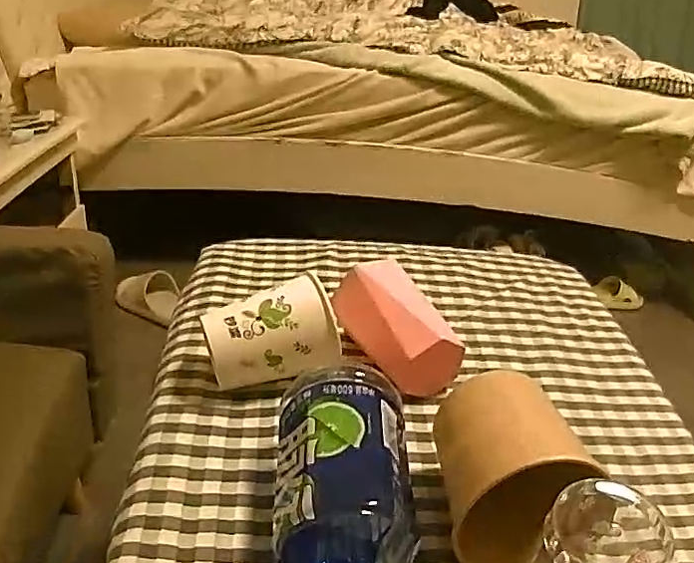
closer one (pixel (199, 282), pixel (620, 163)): pixel (199, 282)
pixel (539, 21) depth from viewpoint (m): 1.98
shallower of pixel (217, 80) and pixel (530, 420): pixel (530, 420)
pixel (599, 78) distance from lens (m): 1.41
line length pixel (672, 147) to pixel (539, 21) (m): 0.82
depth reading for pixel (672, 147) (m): 1.41
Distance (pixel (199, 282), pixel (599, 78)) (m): 1.29
